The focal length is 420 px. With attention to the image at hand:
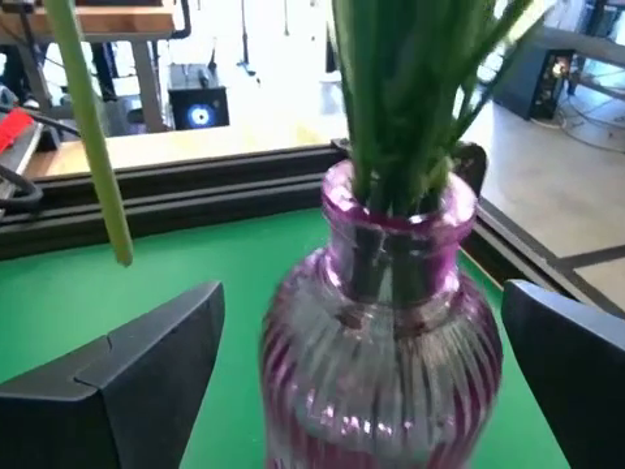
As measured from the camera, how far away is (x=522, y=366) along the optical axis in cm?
9.6

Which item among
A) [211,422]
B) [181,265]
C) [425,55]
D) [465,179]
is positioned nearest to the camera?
[425,55]

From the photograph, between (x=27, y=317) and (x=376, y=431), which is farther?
(x=27, y=317)

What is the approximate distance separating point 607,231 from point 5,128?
2.122 meters

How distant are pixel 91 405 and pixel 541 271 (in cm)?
23.9

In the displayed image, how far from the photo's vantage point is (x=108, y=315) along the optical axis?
0.741 ft

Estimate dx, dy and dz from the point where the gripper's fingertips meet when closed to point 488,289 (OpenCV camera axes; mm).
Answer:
(88, 15, 135)

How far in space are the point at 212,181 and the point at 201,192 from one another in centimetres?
3.7

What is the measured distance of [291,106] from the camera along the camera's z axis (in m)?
2.829

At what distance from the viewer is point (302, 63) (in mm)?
3650

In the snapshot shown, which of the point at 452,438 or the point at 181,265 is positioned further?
the point at 181,265

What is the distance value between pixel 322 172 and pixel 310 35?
412.3 centimetres

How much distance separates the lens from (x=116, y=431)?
0.205 feet

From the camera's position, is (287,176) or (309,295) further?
(287,176)

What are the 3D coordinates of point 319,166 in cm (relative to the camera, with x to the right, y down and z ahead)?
(0.6, -5.6, 34.7)

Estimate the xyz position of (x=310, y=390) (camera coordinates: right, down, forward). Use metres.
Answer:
(0.000, 0.031, 0.085)

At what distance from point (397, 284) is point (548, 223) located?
204.4cm

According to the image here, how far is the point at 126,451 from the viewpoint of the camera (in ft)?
0.215

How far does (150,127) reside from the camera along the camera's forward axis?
4.106ft

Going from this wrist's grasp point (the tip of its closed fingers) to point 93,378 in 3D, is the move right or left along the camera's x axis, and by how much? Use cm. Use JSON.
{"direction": "left", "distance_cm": 4.7}

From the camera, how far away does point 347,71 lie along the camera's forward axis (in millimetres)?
68

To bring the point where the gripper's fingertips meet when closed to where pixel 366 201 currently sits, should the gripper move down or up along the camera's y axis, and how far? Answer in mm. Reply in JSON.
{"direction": "up", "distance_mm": 24}

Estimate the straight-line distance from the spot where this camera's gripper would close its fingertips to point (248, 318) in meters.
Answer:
0.129

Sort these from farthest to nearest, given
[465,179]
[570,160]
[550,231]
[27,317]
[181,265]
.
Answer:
[570,160]
[550,231]
[465,179]
[181,265]
[27,317]

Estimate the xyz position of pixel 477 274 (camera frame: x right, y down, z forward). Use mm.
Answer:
(101, 24, 255)

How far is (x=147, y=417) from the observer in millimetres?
71

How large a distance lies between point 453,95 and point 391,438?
64 mm
